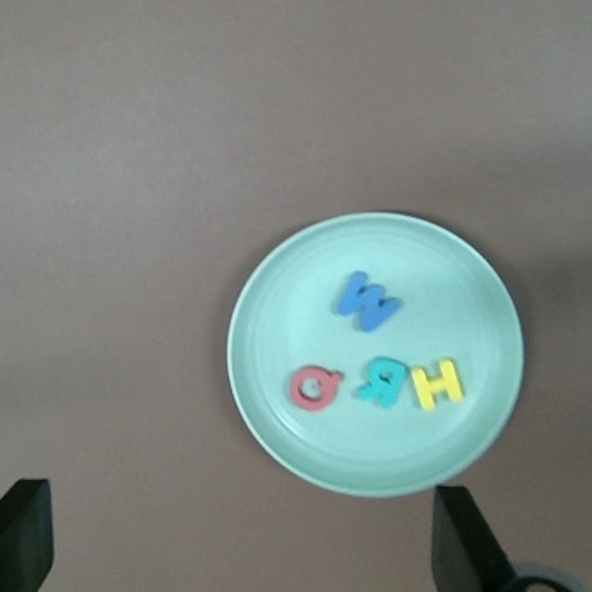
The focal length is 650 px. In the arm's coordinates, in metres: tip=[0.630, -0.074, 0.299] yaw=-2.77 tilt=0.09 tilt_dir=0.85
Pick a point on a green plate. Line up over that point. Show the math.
Green plate: at (280, 310)
Spot straight below the gripper: (303, 305)
Offset right in the picture ~ -0.017 m
Offset up in the picture ~ -0.003 m
Picture right, in the arm's axes = (cos(yaw), sin(yaw)) = (cos(-2.77), sin(-2.77)) = (-0.932, -0.363)
Picture up, in the arm's axes = (-sin(yaw), cos(yaw)) = (0.363, -0.932)
Move = offset right * picture right + offset up * picture up = -0.017 * (-0.932, -0.363) + (-0.003) * (0.363, -0.932) = (0.015, 0.009) m
Goal = tip + move = (0.630, -0.074) + (0.015, 0.009) = (0.645, -0.065) m
Length of the move = sqrt(0.015**2 + 0.009**2) = 0.017 m
Lined up to begin with (within 0.02 m)? 0.017 < 0.02, so yes
